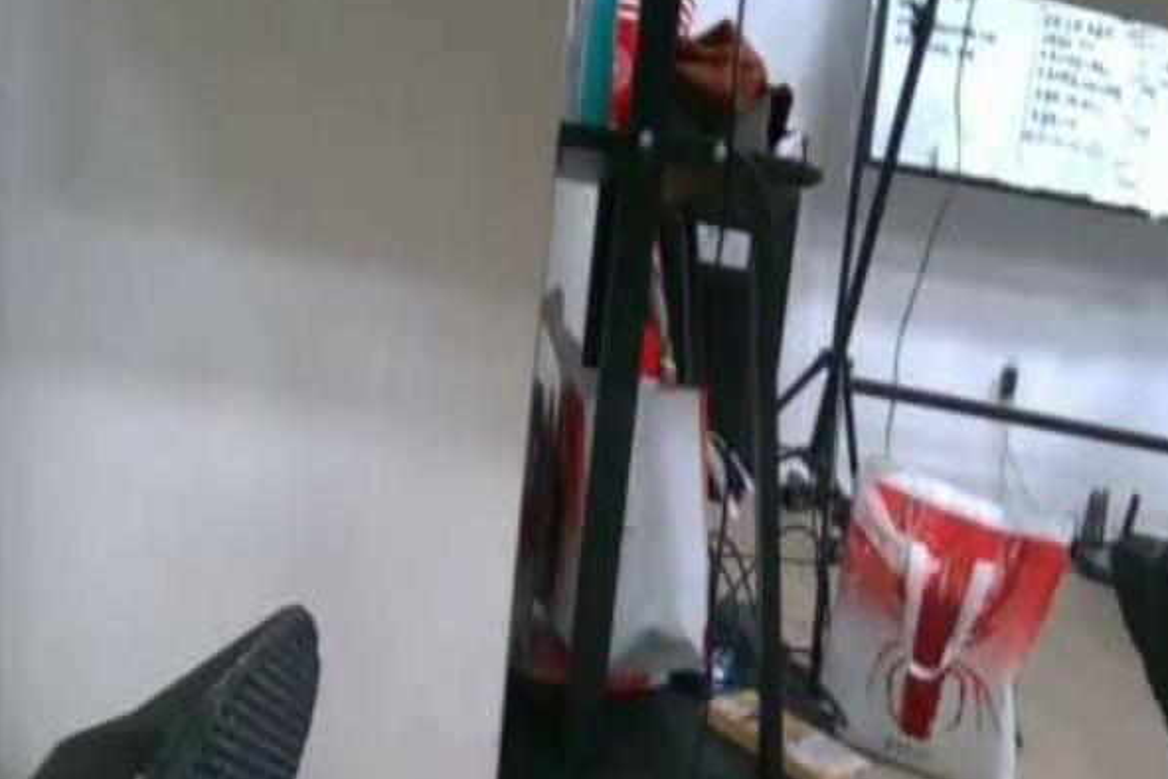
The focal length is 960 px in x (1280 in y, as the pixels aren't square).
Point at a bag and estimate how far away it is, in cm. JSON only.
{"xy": [947, 576], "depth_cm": 130.9}
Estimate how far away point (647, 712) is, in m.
1.144
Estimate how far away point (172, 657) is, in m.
0.828
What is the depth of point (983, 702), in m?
1.308
